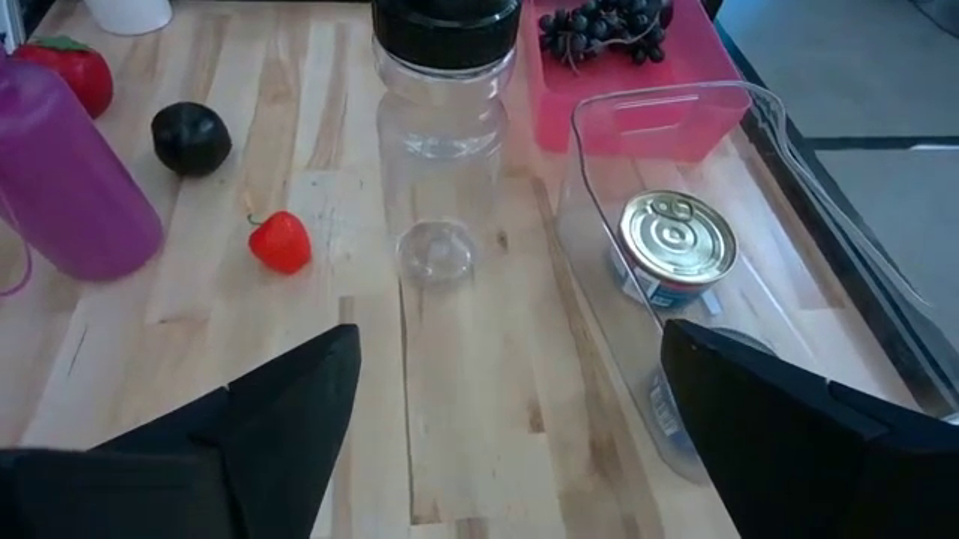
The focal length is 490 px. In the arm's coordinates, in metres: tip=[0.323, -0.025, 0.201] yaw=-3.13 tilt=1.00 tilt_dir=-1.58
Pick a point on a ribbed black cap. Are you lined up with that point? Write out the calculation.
Ribbed black cap: at (444, 35)
Going straight down, the gripper lands at: (480, 515)
Offset right in the image ≈ -0.023 m
Offset up in the image ≈ 0.142 m
Image right, in the arm's axes = (cos(yaw), sin(yaw)) = (cos(-3.13), sin(-3.13)) = (-1.000, -0.012)
Image up, in the arm's axes = (-sin(yaw), cos(yaw)) = (0.012, -1.000)
Move = offset right × image right + offset up × image up = -0.023 × (-1.000, -0.012) + 0.142 × (0.012, -1.000) = (0.025, -0.142) m
Goal = tip + move = (0.323, -0.025) + (0.025, -0.142) = (0.348, -0.167) m
Distance to move = √(0.025² + (-0.142)²) = 0.144 m
Lined up (within 0.02 m)? 0.144 ≥ 0.02, so no
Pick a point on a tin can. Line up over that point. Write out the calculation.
Tin can: at (678, 237)
Going straight down, the gripper lands at: (480, 515)
Offset right in the image ≈ 0.143 m
Offset up in the image ≈ 0.177 m
Image right, in the arm's axes = (cos(yaw), sin(yaw)) = (cos(-3.13), sin(-3.13)) = (-1.000, -0.012)
Image up, in the arm's axes = (-sin(yaw), cos(yaw)) = (0.012, -1.000)
Move = offset right × image right + offset up × image up = 0.143 × (-1.000, -0.012) + 0.177 × (0.012, -1.000) = (-0.141, -0.179) m
Goal = tip + move = (0.323, -0.025) + (-0.141, -0.179) = (0.182, -0.204) m
Distance to move = √((-0.141)² + (-0.179)²) = 0.228 m
Lined up to begin with (within 0.02 m)? 0.228 ≥ 0.02, so no
